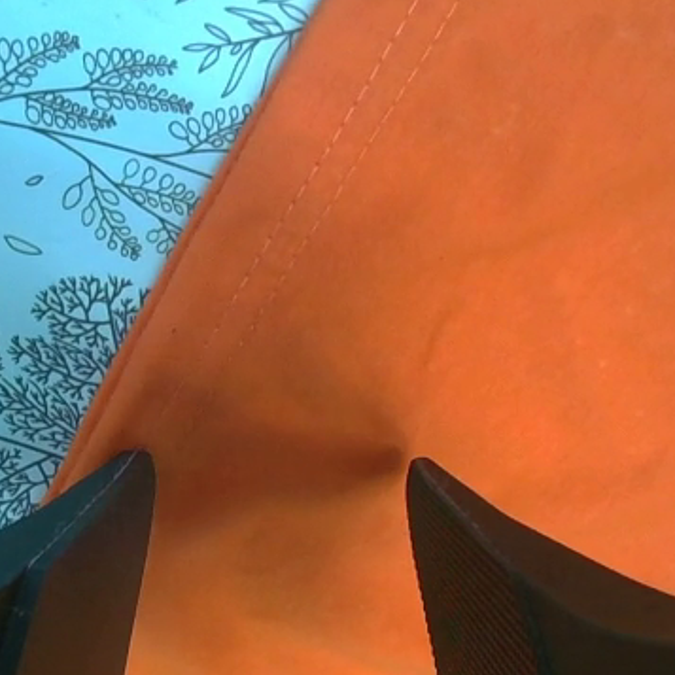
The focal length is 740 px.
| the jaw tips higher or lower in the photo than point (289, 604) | higher |
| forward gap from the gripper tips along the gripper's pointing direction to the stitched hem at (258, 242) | 0.022 m |
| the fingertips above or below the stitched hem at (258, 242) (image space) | below |
